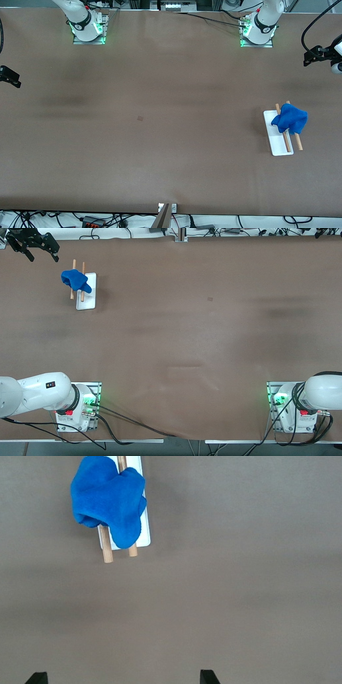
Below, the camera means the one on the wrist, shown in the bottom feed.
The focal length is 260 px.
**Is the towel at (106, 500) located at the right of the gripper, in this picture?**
no

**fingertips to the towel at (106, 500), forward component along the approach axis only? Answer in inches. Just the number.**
7.0

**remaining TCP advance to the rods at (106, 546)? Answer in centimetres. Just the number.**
26.5

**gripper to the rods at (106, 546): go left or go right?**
left

